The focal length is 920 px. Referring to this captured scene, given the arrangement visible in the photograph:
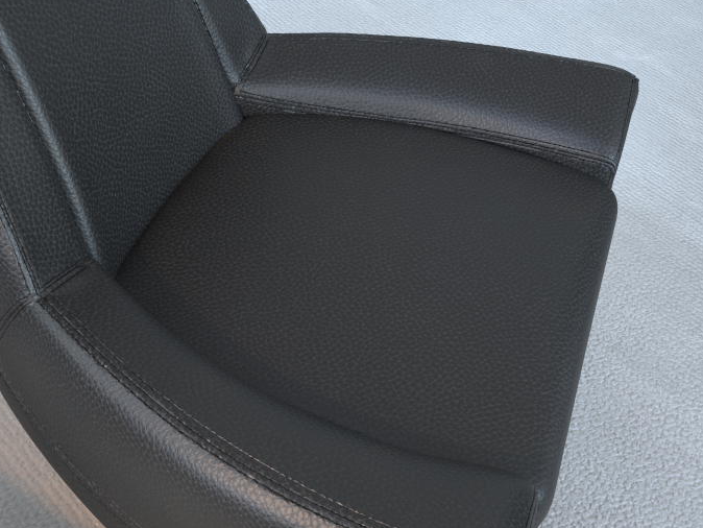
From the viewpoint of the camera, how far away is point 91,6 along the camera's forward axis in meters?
0.99

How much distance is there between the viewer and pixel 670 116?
1948 millimetres

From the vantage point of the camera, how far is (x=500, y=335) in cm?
101

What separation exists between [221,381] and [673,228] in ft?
3.59

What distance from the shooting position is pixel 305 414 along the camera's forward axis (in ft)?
2.89

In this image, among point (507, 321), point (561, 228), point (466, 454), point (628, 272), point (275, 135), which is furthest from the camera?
point (628, 272)

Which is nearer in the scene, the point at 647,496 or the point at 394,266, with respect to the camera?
the point at 394,266

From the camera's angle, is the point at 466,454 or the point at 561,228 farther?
the point at 561,228

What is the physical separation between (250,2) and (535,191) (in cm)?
116

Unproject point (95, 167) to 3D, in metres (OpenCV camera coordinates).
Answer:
(-0.28, -0.10, 1.01)

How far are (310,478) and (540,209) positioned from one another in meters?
0.51

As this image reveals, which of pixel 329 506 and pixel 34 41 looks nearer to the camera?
pixel 329 506

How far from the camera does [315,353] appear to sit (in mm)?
978

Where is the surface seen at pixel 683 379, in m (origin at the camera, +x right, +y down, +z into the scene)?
(0.52, 0.18, 1.44)

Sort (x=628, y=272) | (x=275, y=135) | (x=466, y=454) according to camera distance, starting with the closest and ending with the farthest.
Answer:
1. (x=466, y=454)
2. (x=275, y=135)
3. (x=628, y=272)

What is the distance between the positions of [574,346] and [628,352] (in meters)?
0.49

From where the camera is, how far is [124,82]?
3.45 ft

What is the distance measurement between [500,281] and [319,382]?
0.25 metres

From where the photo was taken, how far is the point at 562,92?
1235mm

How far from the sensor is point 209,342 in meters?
0.98

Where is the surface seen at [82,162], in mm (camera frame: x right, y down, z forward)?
(-283, -108, 986)

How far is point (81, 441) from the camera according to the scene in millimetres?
918

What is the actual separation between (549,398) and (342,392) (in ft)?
0.70
